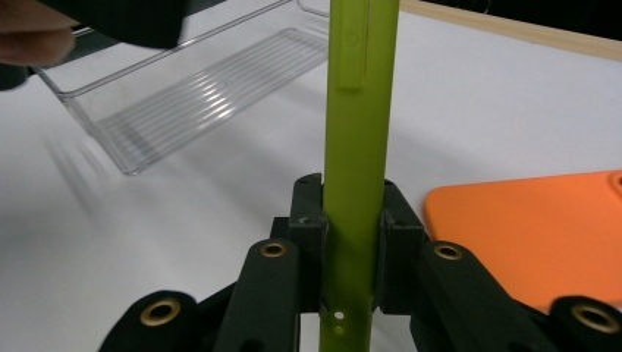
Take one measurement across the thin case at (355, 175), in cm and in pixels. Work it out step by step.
Real size ≈ 1.4 cm
Edges: (325, 174), (383, 177)
Size in the image = sqrt((383 - 325)^2 + (177 - 174)^2) = 58 px
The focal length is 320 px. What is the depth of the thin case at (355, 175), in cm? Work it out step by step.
Depth = focal length * real size / size in the image = 320 * 1.4 / 58 = 7.7 cm
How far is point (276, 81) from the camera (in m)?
0.32
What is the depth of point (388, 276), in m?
0.07
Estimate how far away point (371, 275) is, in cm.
8.3
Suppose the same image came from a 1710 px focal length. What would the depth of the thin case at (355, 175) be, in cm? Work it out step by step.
Depth = focal length * real size / size in the image = 1710 * 1.4 / 58 = 41.3 cm
